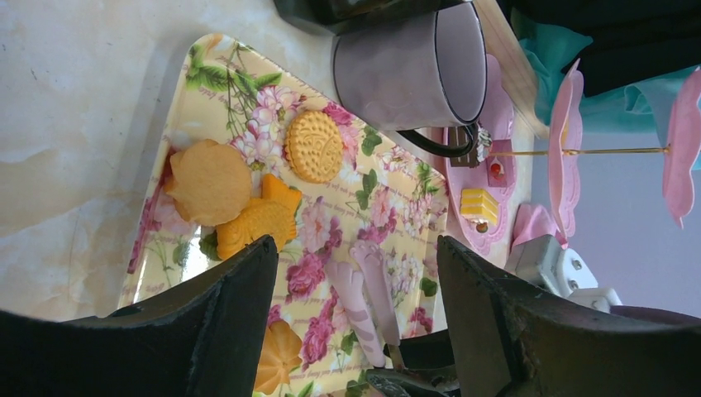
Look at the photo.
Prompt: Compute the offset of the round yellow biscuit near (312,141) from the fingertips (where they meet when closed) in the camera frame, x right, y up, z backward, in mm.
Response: (-29, 57, -84)

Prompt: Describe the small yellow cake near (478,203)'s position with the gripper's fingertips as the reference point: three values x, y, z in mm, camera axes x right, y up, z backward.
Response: (144, 14, -274)

